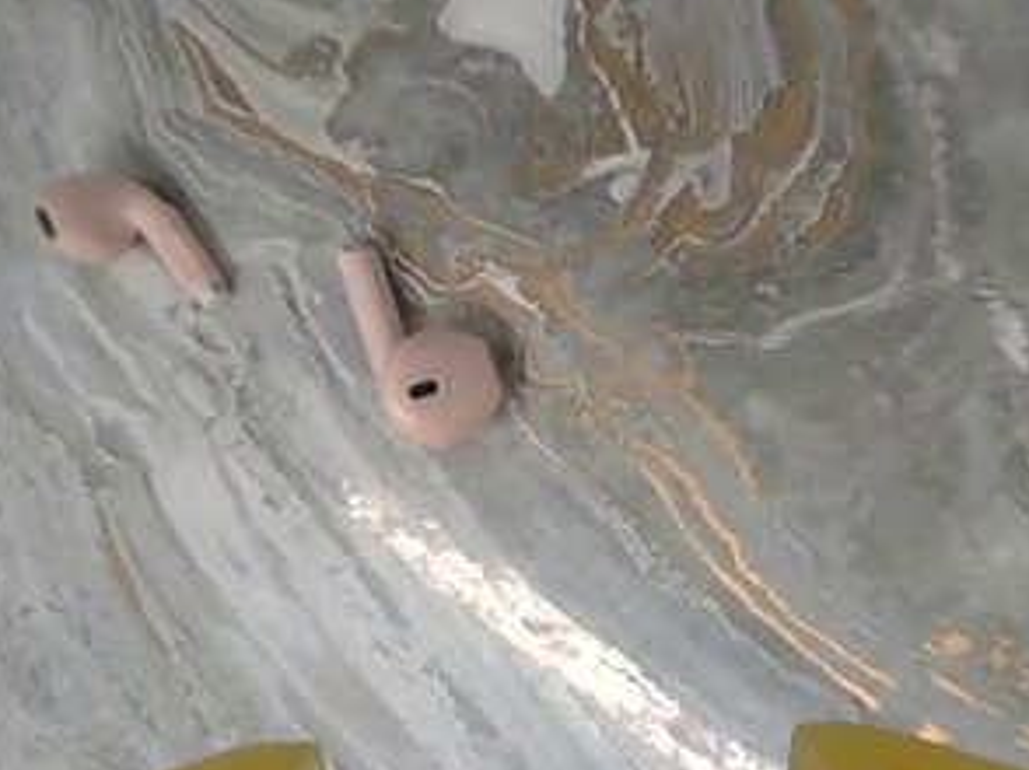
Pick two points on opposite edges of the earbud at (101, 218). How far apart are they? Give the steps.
Real size ~ 2.6 cm
Edge pixels: (40, 199), (207, 252)
Apparent size = sqrt((207 - 40)**2 + (252 - 199)**2) = 175 px
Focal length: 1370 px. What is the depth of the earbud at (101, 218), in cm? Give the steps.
Depth = focal length * real size / apparent size = 1370 * 2.6 / 175 = 20.4 cm
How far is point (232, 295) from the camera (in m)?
0.209
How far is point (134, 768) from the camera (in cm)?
22.2
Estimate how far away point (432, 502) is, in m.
0.192
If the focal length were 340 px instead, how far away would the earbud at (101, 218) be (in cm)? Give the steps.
Depth = focal length * real size / apparent size = 340 * 2.6 / 175 = 5.1 cm
